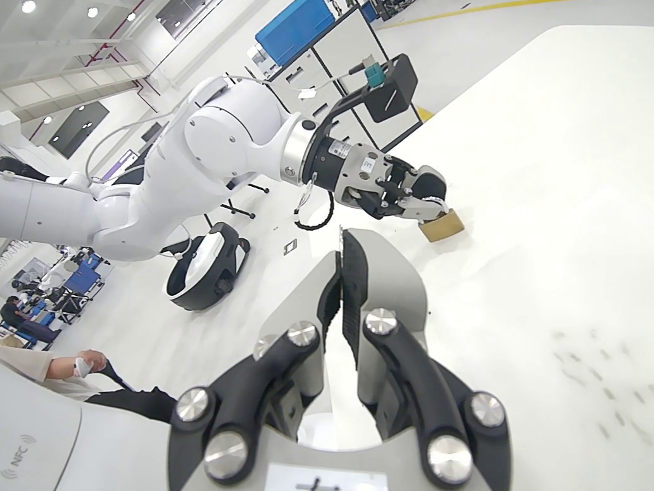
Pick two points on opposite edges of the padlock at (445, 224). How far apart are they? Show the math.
True size ≈ 4.3 cm
Edges: (425, 235), (459, 218)
Size in pixels = √((459 - 425)² + (235 - 218)²) = 38 px
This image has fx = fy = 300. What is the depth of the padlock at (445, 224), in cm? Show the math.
Distance from the camera = focal length × true size / size in pixels = 300 × 4.3 / 38 = 33.9 cm
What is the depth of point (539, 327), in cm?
23.3
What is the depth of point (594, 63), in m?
0.38
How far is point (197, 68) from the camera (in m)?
5.36
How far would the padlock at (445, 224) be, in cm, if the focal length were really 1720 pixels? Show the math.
Distance from the camera = focal length × true size / size in pixels = 1720 × 4.3 / 38 = 194.6 cm
